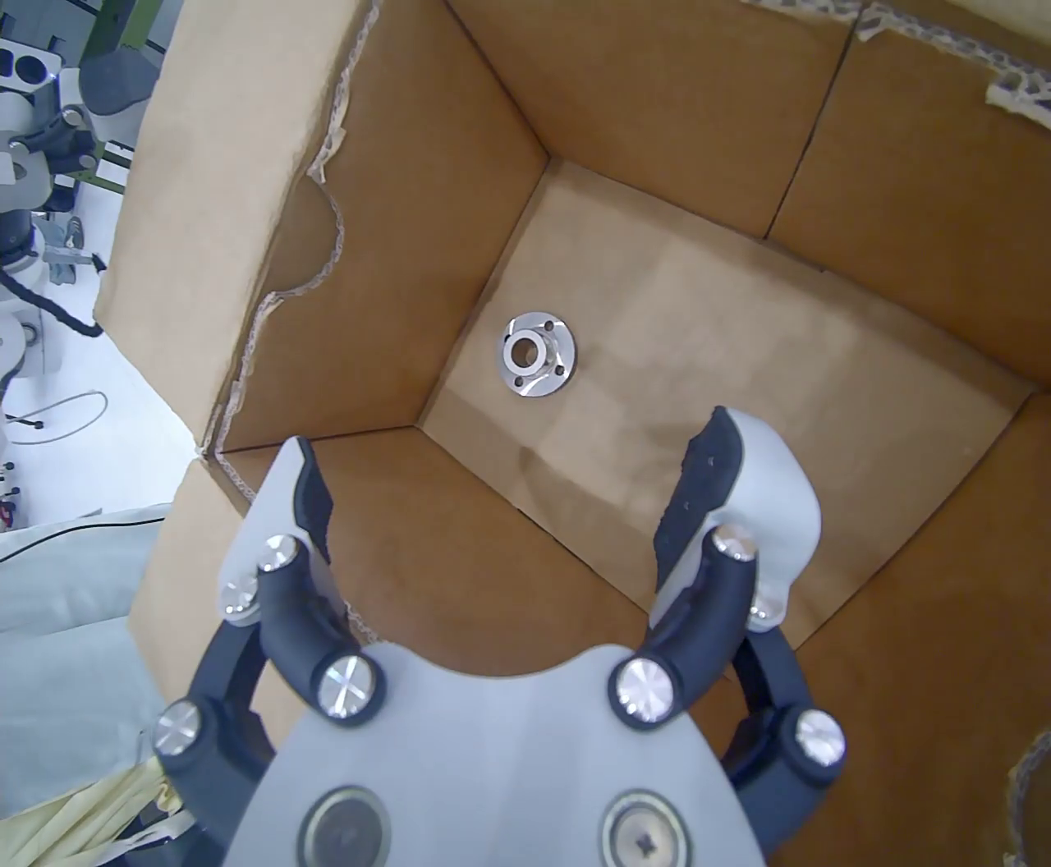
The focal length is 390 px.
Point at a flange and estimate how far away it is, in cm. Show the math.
Position in the image: (538, 355)
Edges: (537, 312), (537, 397)
Span in the image = 397 − 312 = 85 px
Actual span ≈ 5.6 cm
Depth = focal length × actual span ÷ span in the image = 390 × 5.6 ÷ 85 = 25.7 cm
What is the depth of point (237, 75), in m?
0.152
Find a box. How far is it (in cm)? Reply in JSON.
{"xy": [657, 107], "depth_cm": 14.3}
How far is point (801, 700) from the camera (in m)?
0.067
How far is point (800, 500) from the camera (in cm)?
7.3
